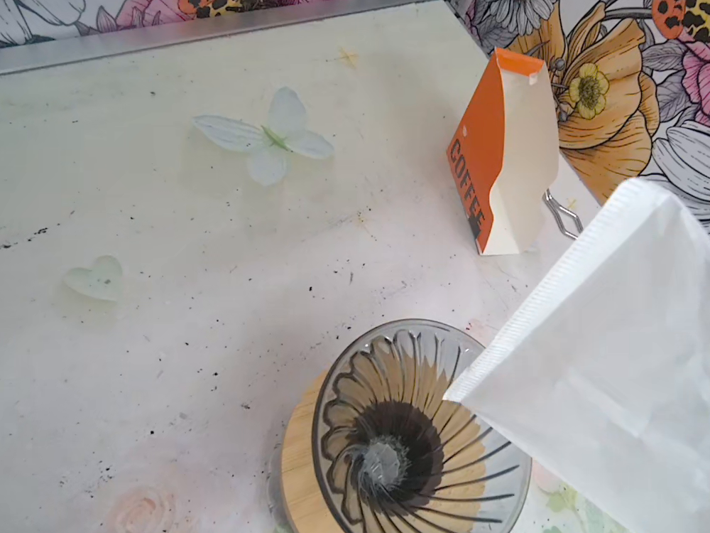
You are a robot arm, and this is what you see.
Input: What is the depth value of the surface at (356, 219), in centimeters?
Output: Its depth is about 46.5 centimeters.
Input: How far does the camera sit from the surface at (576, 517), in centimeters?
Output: It's 38.2 centimeters away.
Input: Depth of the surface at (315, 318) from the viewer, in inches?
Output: I'd say 16.1 inches.
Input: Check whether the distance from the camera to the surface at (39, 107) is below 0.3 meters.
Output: no
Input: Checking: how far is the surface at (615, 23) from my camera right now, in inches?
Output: That's 22.0 inches.
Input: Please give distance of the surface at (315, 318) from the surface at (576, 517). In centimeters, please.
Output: Roughly 28.3 centimeters in a straight line.
